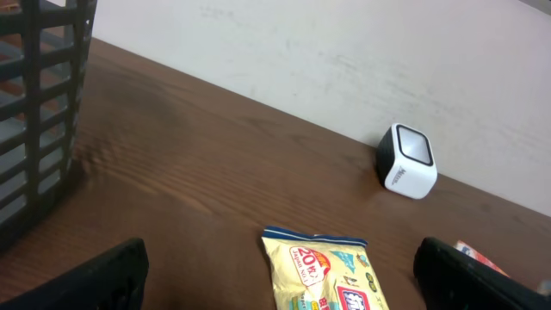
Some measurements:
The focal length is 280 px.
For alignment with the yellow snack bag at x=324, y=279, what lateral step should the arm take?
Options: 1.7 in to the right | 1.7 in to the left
1.7 in to the right
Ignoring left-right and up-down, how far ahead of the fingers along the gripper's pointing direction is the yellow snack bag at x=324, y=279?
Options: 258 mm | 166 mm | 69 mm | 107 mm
107 mm
